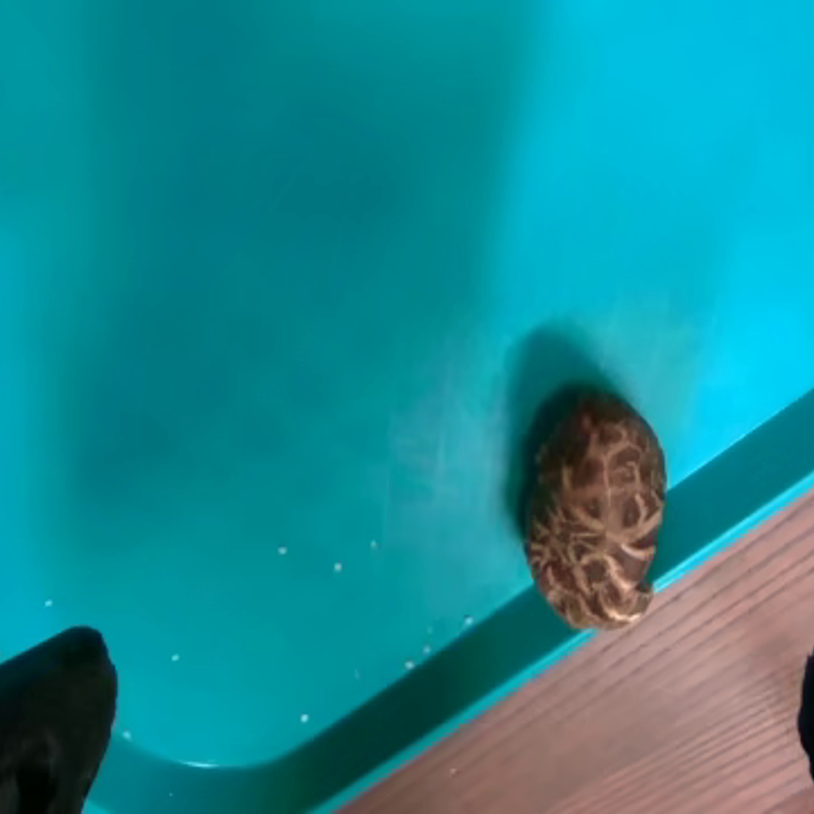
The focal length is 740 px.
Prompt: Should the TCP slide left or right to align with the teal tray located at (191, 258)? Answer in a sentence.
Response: In this image, the teal tray located at (191, 258) sits on the gripper's left.

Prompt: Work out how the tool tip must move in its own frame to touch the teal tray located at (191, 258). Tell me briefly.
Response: Shift 0.057 m left, 0.032 m up and 0.084 m forward.

